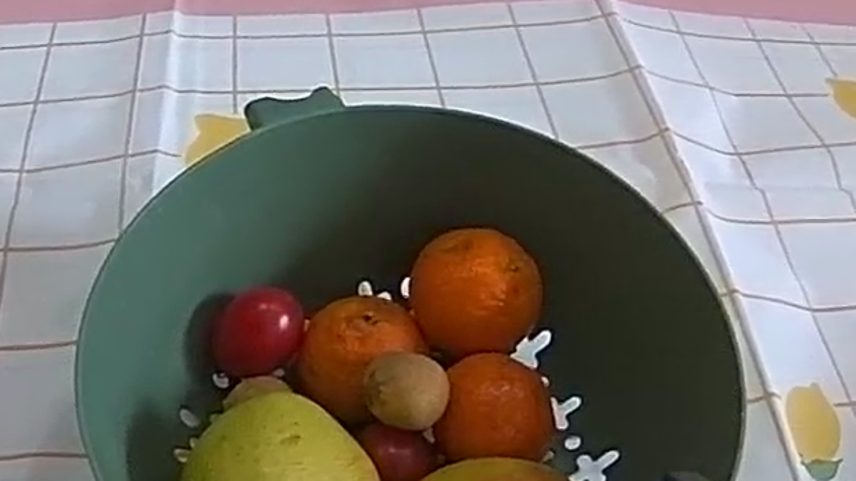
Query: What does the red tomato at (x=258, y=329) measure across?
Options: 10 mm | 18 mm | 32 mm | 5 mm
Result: 32 mm
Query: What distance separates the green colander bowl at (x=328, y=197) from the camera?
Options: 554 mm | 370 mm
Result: 370 mm
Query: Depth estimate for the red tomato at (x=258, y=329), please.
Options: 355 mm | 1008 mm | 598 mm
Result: 355 mm
